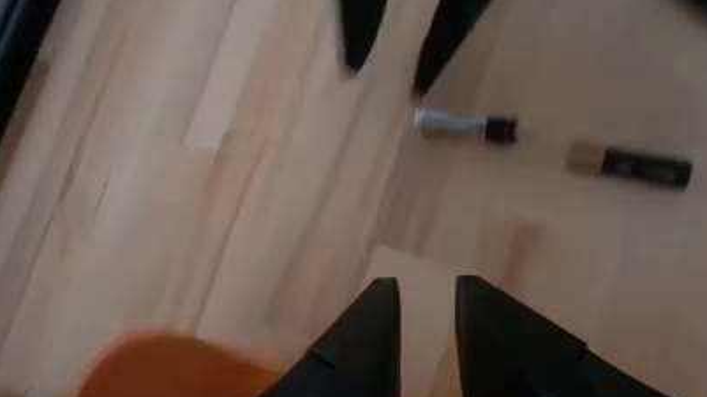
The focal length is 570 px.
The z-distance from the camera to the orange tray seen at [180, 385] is 212 mm.
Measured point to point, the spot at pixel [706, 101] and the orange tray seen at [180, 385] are 224 mm apart.
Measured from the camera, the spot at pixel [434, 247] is 236 mm away.
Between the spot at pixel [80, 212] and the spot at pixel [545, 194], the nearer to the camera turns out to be the spot at pixel [545, 194].
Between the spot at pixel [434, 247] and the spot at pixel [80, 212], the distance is 197 mm.
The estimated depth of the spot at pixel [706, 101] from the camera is 211 mm.
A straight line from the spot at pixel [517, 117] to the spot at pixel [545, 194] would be 35 mm long.
